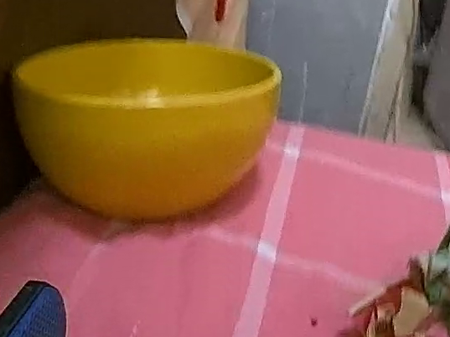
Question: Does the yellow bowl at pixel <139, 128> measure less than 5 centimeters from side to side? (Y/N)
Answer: N

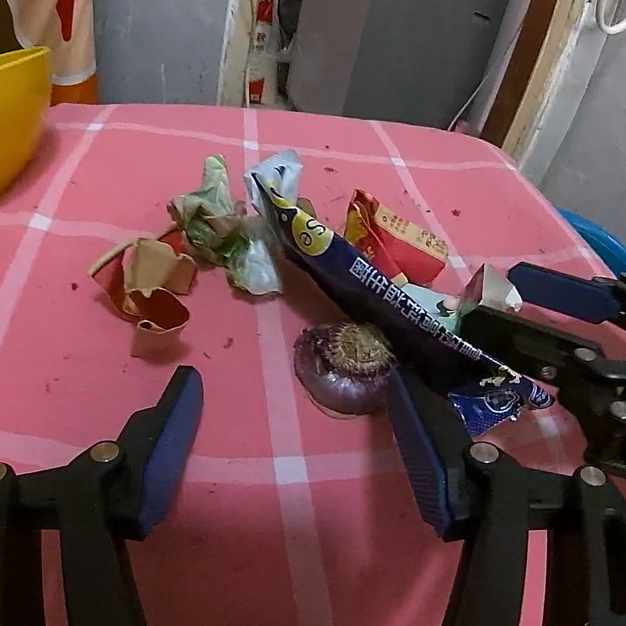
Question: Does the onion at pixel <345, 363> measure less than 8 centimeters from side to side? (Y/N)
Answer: Y

